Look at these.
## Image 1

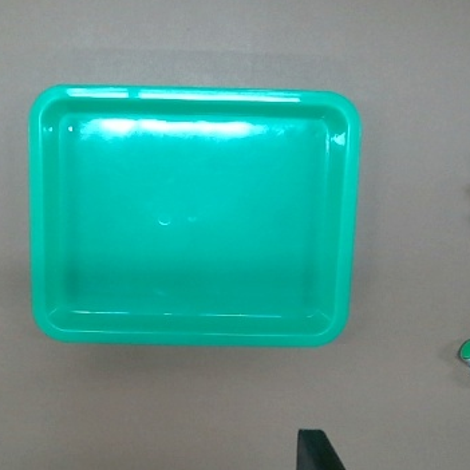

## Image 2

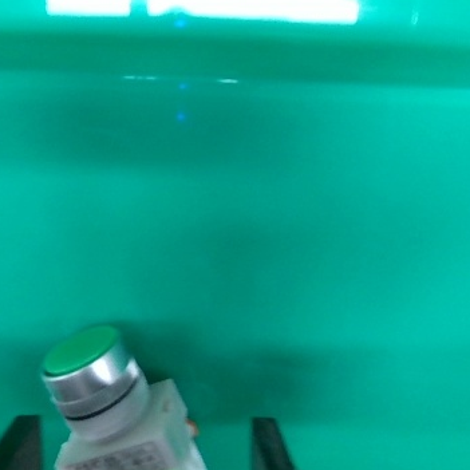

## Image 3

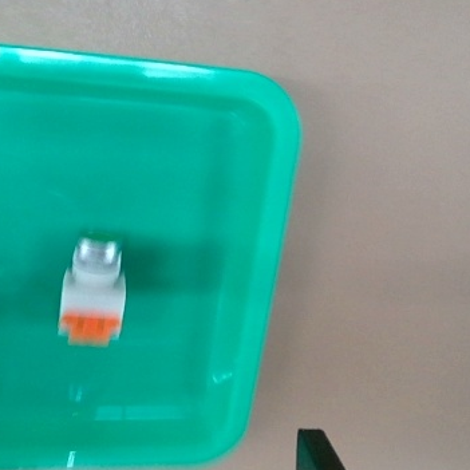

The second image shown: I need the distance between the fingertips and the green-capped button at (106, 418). about 2.2 centimetres
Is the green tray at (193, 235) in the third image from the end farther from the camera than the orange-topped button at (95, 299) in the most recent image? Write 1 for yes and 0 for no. 1
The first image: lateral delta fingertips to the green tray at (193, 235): right by 2.6 centimetres
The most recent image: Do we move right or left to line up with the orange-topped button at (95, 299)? left
